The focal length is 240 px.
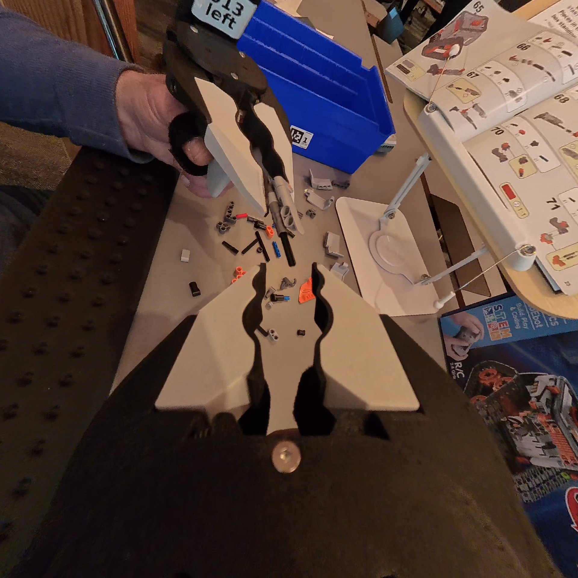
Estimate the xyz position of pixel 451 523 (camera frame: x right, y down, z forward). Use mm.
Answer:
(28, 40, 41)

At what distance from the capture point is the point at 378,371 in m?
0.072

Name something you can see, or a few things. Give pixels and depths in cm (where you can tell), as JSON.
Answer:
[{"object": "open instruction booklet", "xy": [500, 125], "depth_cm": 25.9}, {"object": "black axle", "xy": [287, 248], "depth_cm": 15.3}, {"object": "assembly", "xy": [286, 214], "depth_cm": 15.4}, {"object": "blue bin", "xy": [316, 93]}, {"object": "black perforated plate", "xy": [78, 250], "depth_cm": 22.4}]

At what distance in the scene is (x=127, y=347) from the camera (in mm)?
226

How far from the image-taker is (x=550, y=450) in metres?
0.250

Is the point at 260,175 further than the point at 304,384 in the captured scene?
No

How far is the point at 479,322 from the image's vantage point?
0.348 m

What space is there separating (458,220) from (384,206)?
0.244 metres

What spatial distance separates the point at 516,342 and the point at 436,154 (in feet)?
0.825

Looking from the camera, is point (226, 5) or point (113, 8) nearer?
point (226, 5)

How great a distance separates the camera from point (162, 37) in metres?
1.674

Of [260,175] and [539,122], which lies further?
[539,122]

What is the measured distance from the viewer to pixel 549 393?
26.2cm

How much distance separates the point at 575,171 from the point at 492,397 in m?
0.261

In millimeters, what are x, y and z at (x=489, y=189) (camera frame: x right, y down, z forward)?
(201, -100, 244)

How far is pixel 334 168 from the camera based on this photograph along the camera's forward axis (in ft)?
1.544

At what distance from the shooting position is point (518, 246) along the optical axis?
0.749 ft

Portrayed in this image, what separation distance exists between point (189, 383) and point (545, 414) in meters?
0.375
